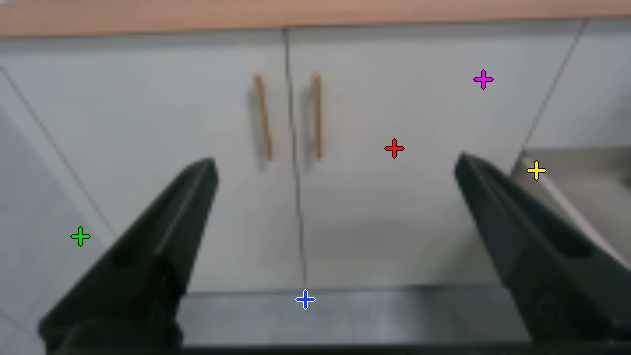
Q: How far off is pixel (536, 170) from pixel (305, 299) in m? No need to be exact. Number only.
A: 0.64
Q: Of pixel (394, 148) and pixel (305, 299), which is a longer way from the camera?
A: pixel (305, 299)
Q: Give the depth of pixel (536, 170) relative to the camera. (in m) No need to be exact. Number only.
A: 0.58
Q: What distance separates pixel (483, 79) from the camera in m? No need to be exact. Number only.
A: 0.47
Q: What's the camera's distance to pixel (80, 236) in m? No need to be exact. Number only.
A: 0.61
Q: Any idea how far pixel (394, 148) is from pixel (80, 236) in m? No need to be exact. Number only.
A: 0.60
